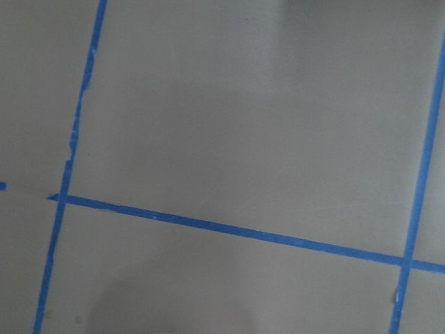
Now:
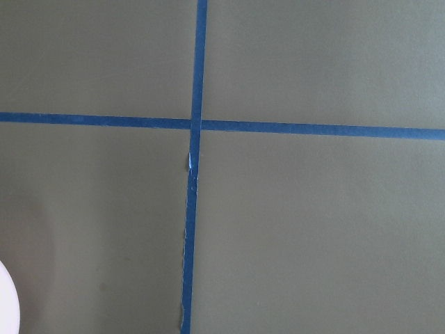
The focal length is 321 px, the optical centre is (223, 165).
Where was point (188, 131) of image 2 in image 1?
[399, 267]
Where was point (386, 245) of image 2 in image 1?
out of view
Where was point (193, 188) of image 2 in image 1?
[397, 320]
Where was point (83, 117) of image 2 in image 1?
[303, 241]
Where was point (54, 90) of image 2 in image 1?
[280, 213]
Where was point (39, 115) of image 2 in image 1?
[263, 233]
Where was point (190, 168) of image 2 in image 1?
[397, 301]
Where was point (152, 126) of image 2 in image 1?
[366, 259]
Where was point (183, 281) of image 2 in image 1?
out of view
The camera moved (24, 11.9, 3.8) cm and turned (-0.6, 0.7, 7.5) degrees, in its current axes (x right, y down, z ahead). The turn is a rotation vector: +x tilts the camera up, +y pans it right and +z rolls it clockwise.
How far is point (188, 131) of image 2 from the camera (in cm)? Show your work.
Same point in image 1: (399, 267)
Lens distortion: small
Without the rotation = (399, 267) rotated by (0.6, -0.7, -7.5) degrees = (405, 239)
Shift in x = 405 − 188 = 217 px
Pixels from centre = 405 − 223 = 182 px
Depth = (focal length × move right − pixels from centre × move ahead) ÷ shift = (321 × 24 − 182 × 3.8) ÷ 217 = (7704 − 691.6) ÷ 217 = 7012.4 ÷ 217 = 32.3 cm
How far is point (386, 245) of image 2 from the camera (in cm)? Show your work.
Same point in image 1: out of view, so can't triangulate
Depth ≈ 31.6 cm
